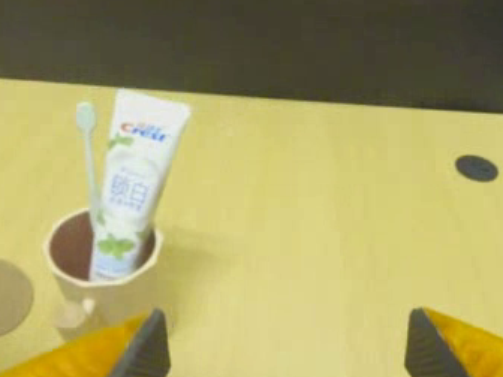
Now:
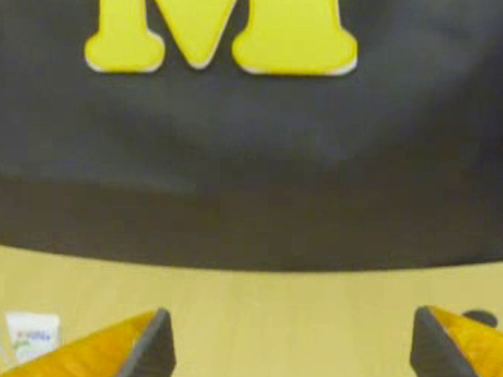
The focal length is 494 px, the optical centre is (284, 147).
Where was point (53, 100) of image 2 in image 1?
out of view
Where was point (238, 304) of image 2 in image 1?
[207, 117]
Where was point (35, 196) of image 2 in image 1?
[1, 10]
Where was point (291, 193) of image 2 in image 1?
out of view
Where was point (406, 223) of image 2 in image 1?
[401, 39]
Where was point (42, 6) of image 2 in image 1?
out of view
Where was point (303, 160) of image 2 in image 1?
out of view
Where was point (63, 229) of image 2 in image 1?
[28, 45]
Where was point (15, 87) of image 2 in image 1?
out of view
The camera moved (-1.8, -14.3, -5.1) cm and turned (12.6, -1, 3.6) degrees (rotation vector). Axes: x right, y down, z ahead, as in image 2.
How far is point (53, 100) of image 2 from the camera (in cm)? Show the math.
In image 1: out of view, so can't triangulate
Estimated depth: about 60.9 cm
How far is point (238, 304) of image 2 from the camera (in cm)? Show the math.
In image 1: (207, 117)
Lens distortion: too large to triangulate
Estimated depth: about 61.2 cm
